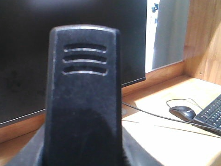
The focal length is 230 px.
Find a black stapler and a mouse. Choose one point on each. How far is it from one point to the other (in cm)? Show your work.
Black stapler: pixel (83, 96), depth ≈ 9.9 cm
Mouse: pixel (181, 111), depth ≈ 86.1 cm
Gap across the image ≈ 39.4 cm
Depth gap = 86.1 - 9.9 = 76.2 cm
Total distance = √(gap across the image² + depth gap²) = √(39.4² + 76.2²) = 85.8 cm
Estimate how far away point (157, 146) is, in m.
0.708
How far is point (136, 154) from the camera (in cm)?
8.8
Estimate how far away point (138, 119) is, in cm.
86.6
